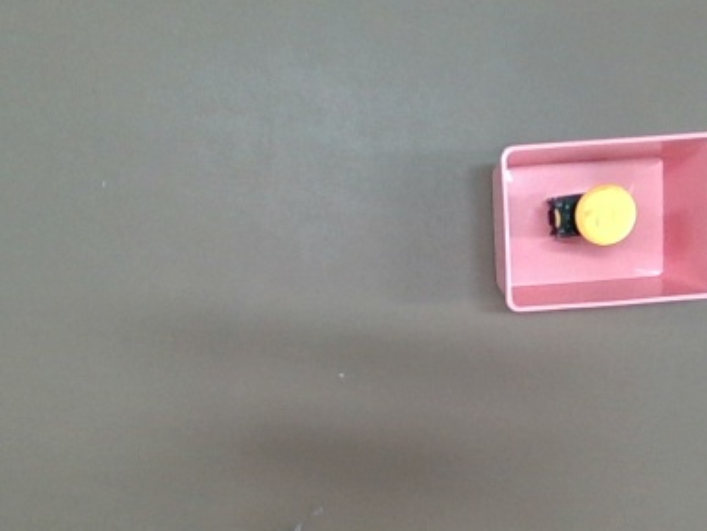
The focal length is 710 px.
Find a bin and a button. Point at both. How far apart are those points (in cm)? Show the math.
Bin: pixel (609, 293), depth ≈ 50.4 cm
Button: pixel (607, 213), depth ≈ 45.4 cm
Gap across the image ≈ 5.2 cm
Depth gap = 50.4 - 45.4 = 5.0 cm
Distance = √(gap across the image² + depth gap²) = √(5.2² + 5.0²) = 7.2 cm
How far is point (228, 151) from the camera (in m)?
0.525
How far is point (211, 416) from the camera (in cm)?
55.9
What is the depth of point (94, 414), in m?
0.558
